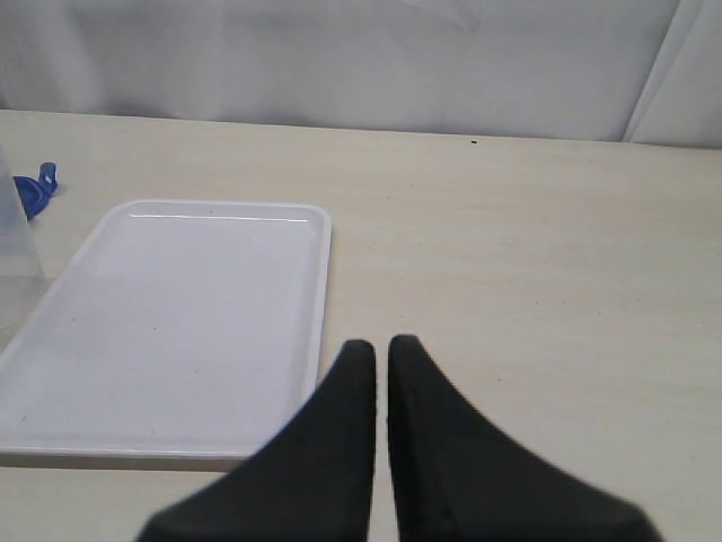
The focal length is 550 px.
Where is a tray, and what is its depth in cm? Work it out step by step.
Location: (172, 344)
Opposite edges: (23, 326), (321, 332)
Size in the image = √((321 - 23)² + (332 - 326)²) = 298 px
Actual size ≈ 20.8 cm
Depth = focal length · actual size / size in the image = 550 · 20.8 / 298 = 38.4 cm
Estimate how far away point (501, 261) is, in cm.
47.4
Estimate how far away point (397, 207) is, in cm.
54.7
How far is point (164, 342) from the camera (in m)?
0.387
